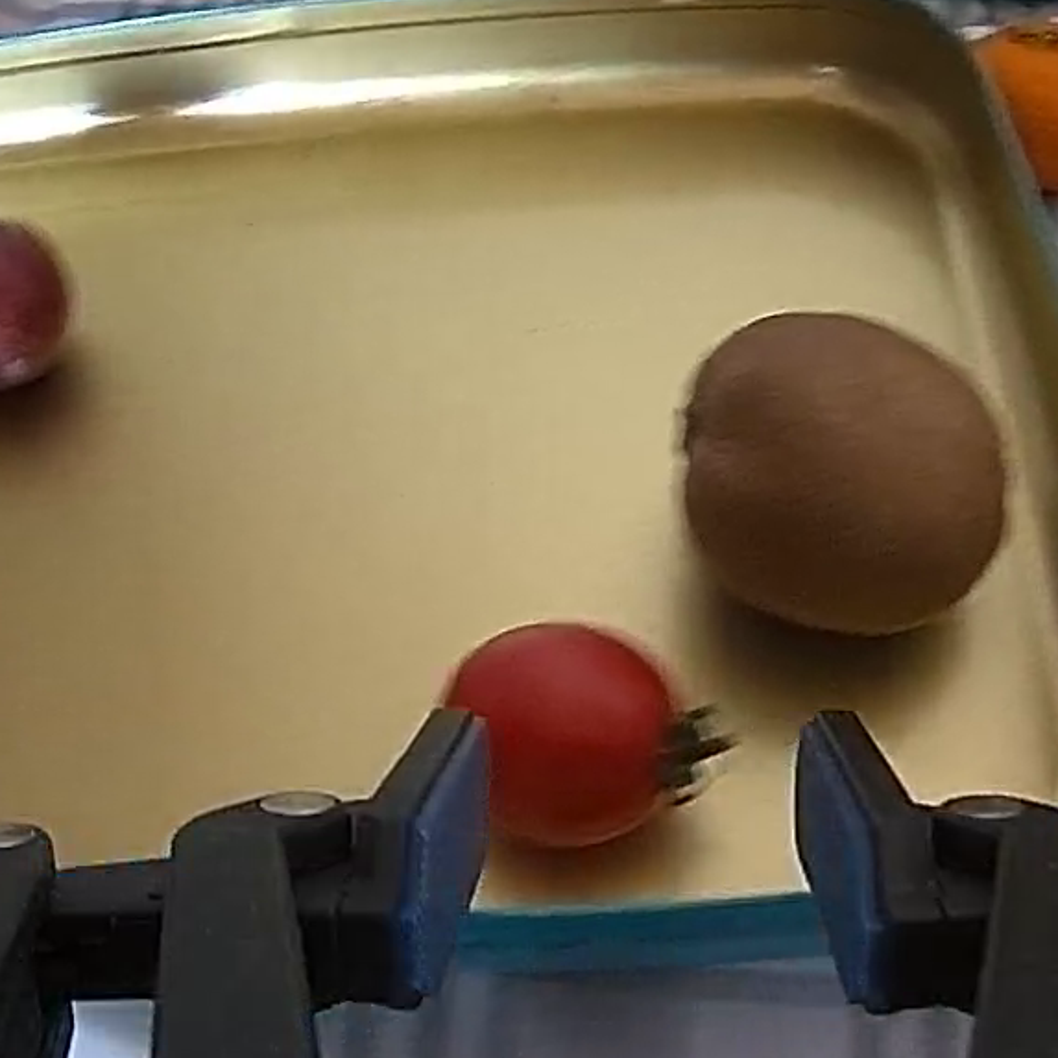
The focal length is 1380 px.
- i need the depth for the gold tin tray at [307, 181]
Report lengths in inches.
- about 12.0 inches
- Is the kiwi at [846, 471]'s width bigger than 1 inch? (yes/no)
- yes
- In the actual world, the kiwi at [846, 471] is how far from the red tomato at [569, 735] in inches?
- about 2.2 inches
